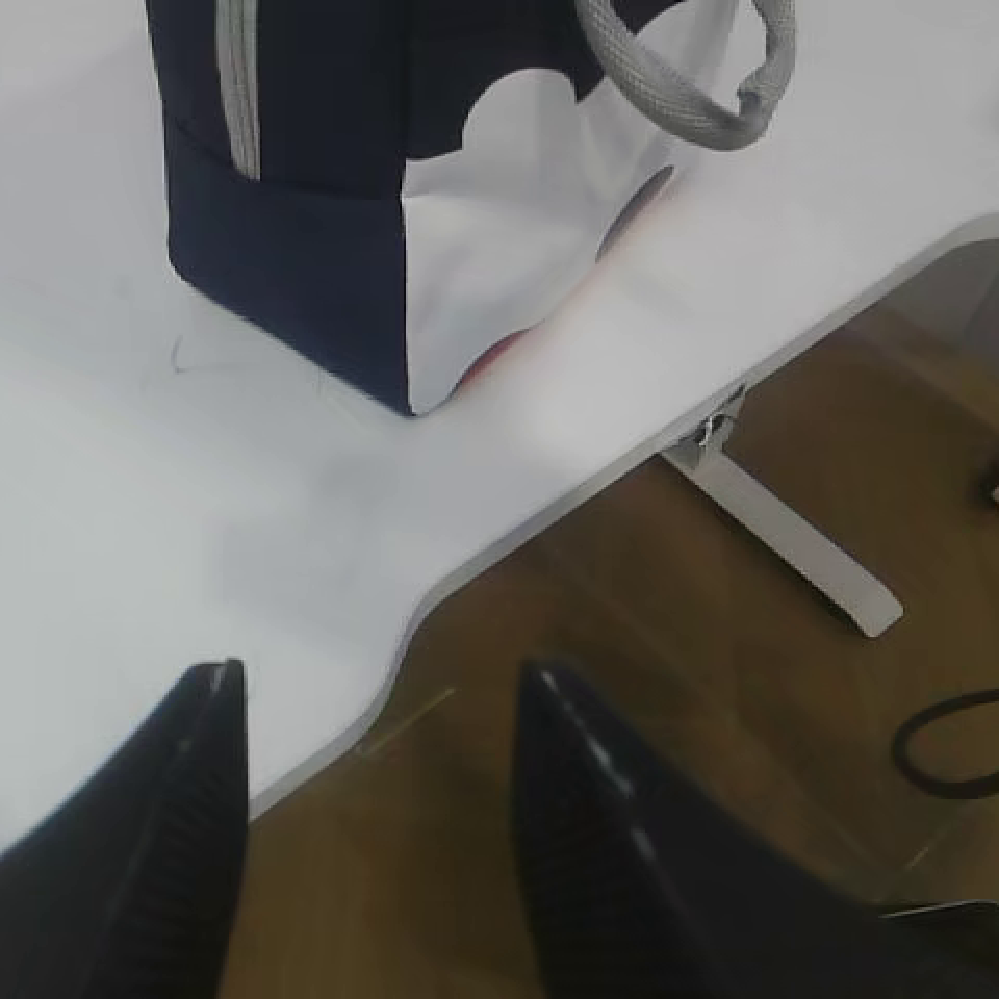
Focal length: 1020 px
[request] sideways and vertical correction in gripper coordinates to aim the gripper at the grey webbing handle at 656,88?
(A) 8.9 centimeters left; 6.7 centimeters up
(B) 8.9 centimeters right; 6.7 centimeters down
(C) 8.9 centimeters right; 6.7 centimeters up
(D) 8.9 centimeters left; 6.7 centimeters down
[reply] (C)
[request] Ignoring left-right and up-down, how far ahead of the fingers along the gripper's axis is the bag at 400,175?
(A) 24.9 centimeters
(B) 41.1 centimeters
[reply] (A)
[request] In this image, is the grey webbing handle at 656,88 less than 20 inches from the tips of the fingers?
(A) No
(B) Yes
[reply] (B)
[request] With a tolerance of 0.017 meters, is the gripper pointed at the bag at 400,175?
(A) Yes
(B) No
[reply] (B)
